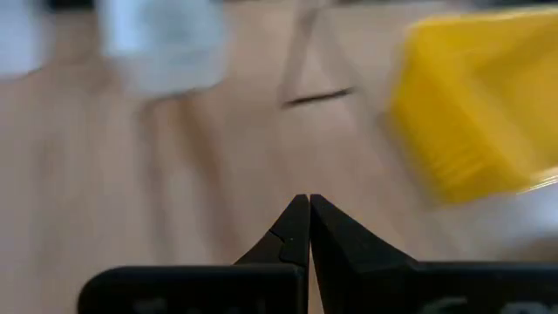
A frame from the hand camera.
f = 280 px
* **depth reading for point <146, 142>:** 34.7 centimeters
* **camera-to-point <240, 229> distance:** 31.0 centimeters
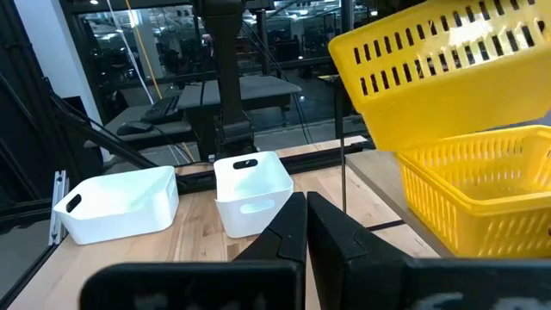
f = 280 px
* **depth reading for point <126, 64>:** 330.6 centimeters
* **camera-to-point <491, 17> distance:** 19.7 centimeters
